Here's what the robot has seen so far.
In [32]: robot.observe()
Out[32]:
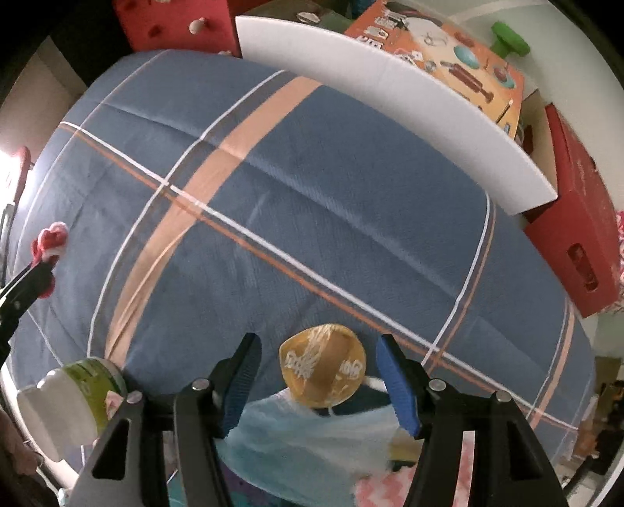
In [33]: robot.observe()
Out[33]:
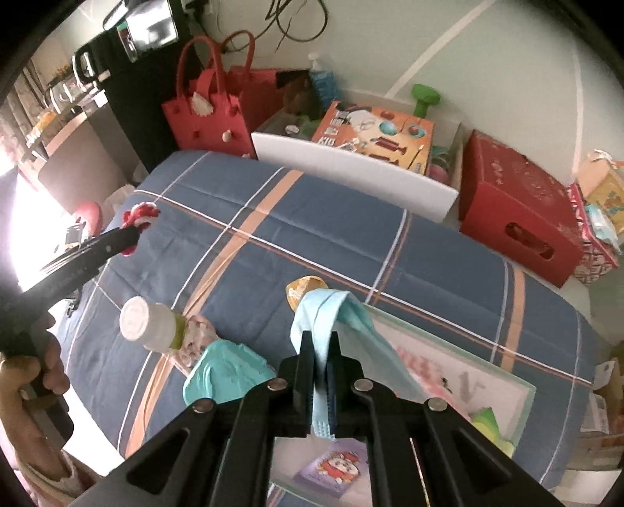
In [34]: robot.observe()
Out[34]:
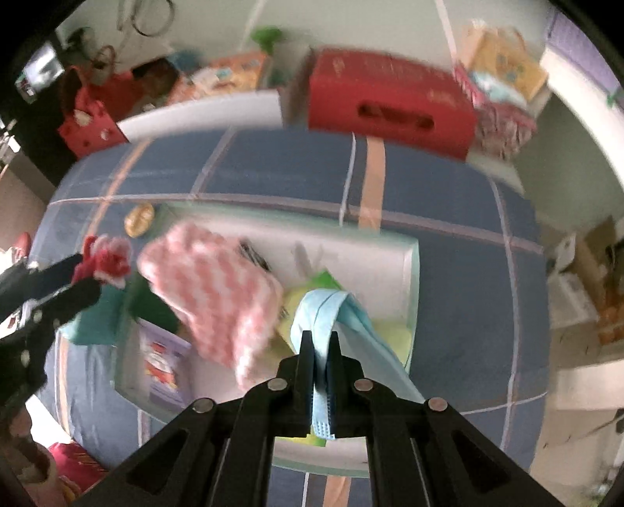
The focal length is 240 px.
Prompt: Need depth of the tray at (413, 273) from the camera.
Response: 21.9 cm.

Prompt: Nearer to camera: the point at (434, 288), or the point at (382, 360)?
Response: The point at (382, 360).

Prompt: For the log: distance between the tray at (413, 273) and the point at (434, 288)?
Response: 4.2 cm.

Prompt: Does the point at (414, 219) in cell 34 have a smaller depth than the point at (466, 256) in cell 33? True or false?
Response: True.

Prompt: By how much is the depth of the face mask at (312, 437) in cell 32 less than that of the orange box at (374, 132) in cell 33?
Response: 27.6 cm.

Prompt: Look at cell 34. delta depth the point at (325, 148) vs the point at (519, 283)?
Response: 7.5 cm.

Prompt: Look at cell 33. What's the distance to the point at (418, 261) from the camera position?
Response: 32.4 cm.

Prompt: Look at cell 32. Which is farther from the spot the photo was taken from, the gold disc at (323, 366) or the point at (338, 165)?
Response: The point at (338, 165).

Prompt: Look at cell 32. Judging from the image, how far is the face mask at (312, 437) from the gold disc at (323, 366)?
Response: 6.1 cm.

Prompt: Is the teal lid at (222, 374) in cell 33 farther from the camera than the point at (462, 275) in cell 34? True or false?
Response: False.

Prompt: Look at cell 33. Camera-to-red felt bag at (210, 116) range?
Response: 43.4 cm.

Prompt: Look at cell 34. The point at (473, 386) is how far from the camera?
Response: 20.0 cm.

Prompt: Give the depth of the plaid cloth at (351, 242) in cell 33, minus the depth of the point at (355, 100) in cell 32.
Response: 16.2 cm.

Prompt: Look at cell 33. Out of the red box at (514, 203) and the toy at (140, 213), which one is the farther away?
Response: The red box.

